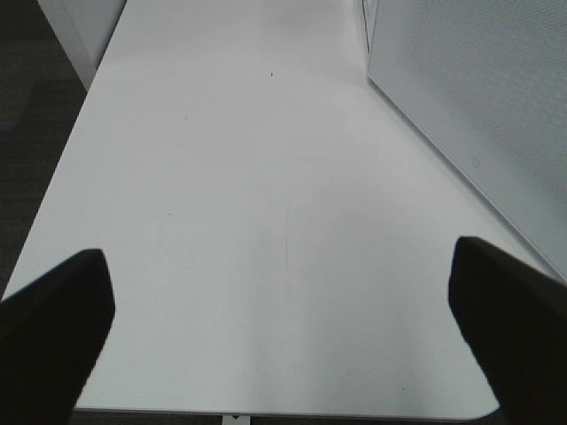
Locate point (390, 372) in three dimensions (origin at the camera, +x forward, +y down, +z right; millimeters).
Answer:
(336, 137, 83)

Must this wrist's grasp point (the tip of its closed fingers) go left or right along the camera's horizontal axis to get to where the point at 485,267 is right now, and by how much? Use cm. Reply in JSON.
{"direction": "right", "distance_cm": 4.8}

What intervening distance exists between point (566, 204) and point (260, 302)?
0.822 ft

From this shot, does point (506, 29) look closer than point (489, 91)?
Yes

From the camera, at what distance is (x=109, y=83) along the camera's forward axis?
0.552 meters

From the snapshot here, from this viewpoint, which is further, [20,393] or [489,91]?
[489,91]

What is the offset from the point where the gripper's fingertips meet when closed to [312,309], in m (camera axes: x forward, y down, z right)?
(0.247, 0.066, 0.026)

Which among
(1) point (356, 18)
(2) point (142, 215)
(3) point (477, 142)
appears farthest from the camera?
(1) point (356, 18)

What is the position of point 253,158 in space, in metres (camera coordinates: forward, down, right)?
(0.467, -0.037, -0.030)

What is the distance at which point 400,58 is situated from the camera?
0.448m

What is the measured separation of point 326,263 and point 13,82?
1757 millimetres

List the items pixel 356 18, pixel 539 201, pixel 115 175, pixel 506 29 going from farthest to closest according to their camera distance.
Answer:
1. pixel 356 18
2. pixel 115 175
3. pixel 539 201
4. pixel 506 29

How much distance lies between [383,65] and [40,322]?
453mm

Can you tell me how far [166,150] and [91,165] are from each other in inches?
3.14

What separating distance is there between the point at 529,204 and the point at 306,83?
0.282m

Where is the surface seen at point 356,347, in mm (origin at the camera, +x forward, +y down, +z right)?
(348, 122, 59)

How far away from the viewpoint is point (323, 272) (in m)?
0.387

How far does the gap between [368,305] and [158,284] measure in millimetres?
184

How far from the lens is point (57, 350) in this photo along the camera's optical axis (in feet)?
0.311

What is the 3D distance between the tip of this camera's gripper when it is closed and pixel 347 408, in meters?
0.244

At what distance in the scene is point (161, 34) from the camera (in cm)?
60.9

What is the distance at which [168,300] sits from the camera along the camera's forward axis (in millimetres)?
379

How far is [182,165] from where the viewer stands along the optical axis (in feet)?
1.534

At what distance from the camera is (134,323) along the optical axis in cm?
36.9

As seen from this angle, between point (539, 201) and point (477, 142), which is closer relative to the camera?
point (539, 201)

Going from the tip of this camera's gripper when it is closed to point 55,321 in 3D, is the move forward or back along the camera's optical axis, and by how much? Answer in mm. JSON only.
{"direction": "back", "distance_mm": 26}

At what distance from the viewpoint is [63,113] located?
1581mm
